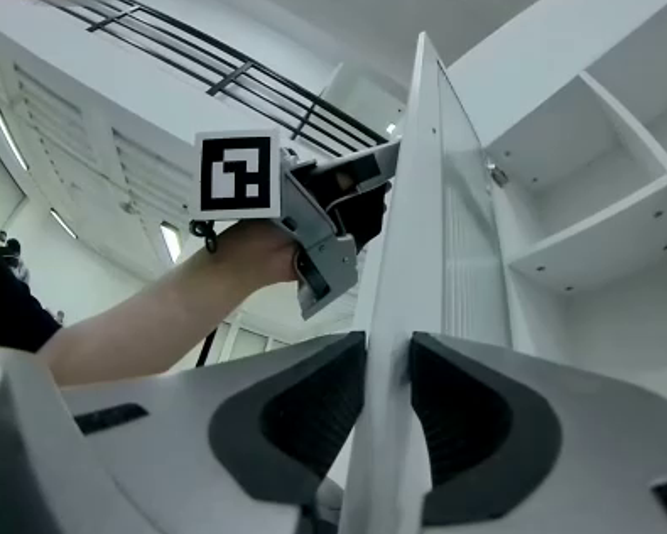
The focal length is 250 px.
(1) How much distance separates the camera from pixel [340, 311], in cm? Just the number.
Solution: 426.0
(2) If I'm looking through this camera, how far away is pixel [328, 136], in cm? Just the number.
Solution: 228.0
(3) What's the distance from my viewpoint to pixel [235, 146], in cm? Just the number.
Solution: 16.4
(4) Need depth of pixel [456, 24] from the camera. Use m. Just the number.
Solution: 2.584
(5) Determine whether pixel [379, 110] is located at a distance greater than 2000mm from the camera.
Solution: yes
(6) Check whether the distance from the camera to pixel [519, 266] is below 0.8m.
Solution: yes
